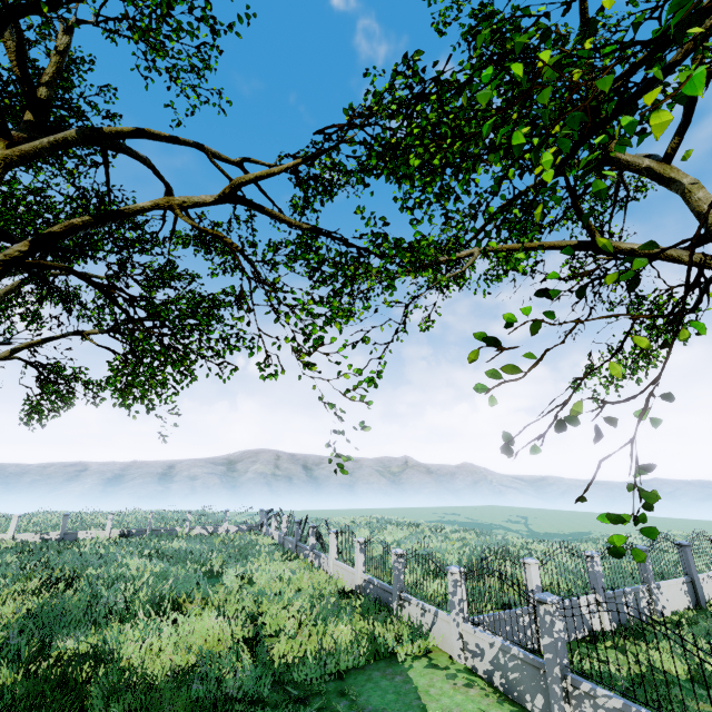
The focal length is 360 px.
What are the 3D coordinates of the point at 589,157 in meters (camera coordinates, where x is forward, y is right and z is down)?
(3.59, 2.35, -2.00)

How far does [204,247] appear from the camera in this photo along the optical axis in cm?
2564

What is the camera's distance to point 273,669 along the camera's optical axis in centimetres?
930

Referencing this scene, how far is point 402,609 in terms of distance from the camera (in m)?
12.6

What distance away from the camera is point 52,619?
11.6 metres

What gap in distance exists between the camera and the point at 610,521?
3076 mm

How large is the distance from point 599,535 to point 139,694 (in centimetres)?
4303

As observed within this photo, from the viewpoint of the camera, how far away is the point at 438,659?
9.98 metres

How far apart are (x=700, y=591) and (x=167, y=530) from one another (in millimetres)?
35250

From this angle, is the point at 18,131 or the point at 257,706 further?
the point at 18,131

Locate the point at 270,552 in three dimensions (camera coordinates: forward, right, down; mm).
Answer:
(24062, -5752, 13272)

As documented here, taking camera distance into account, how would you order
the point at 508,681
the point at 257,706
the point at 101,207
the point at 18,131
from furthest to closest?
the point at 101,207
the point at 18,131
the point at 508,681
the point at 257,706

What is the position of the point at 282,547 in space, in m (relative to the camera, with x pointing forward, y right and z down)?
(25.75, -5.35, 13.88)

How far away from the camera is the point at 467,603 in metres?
10.1

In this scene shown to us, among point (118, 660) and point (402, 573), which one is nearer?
point (118, 660)

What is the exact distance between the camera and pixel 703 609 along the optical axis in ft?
48.1

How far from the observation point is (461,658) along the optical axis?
980 centimetres

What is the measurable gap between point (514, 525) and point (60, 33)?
55.6 metres

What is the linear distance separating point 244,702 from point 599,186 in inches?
443

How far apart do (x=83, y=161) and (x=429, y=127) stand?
17.2 metres

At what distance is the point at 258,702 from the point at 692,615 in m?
16.7

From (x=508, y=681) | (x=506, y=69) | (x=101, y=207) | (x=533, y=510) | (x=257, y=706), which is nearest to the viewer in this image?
(x=506, y=69)
